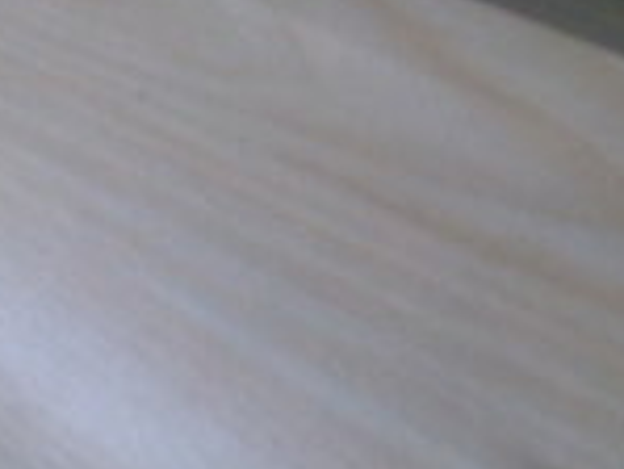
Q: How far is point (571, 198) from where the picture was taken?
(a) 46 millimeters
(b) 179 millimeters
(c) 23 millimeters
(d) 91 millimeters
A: (b)
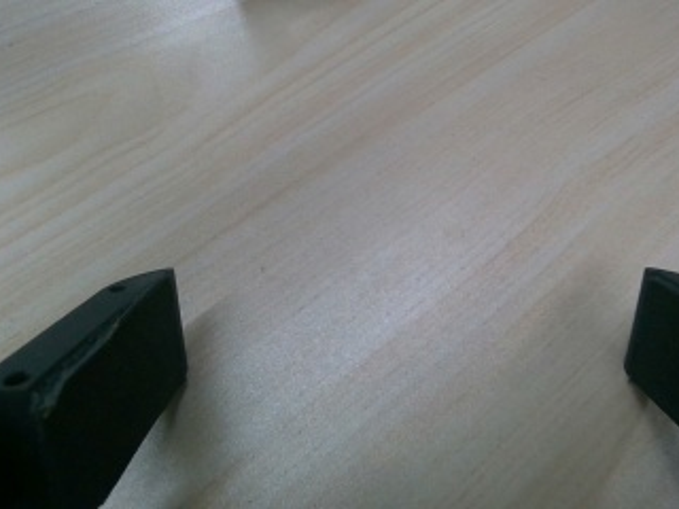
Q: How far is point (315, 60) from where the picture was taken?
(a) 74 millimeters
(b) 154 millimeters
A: (b)
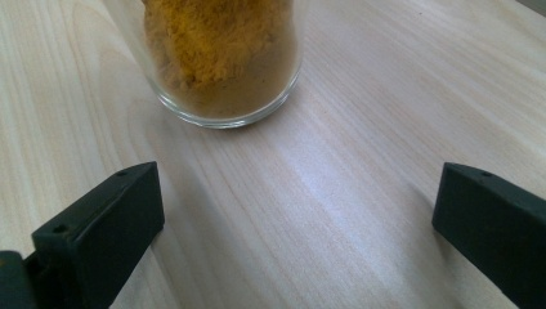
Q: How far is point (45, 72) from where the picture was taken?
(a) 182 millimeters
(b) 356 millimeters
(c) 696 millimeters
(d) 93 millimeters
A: (a)
